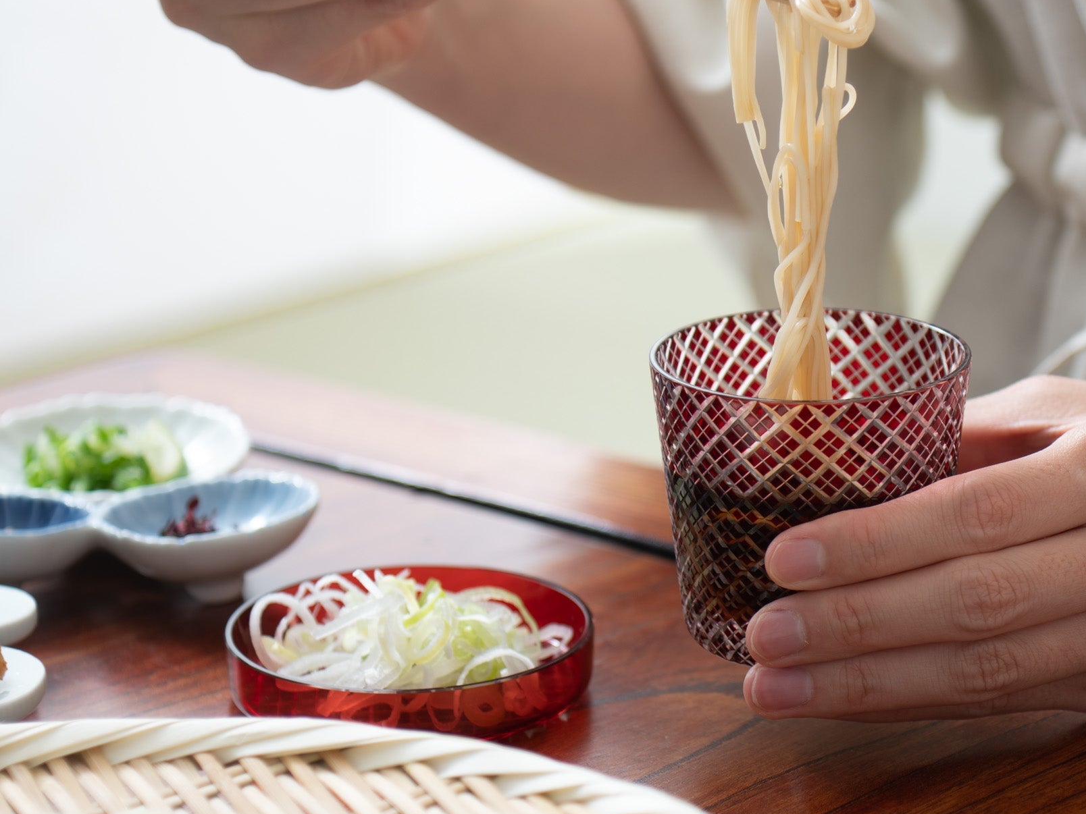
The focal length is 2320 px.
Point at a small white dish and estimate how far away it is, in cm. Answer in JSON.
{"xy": [221, 550], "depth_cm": 65.4}
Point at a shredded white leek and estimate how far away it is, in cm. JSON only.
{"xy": [400, 632], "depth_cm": 58.3}
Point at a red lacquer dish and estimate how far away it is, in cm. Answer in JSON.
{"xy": [431, 701], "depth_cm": 56.4}
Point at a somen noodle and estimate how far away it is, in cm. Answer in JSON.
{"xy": [799, 152], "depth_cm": 61.4}
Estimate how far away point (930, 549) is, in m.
0.54
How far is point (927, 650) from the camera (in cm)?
55.3
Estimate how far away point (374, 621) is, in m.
0.59
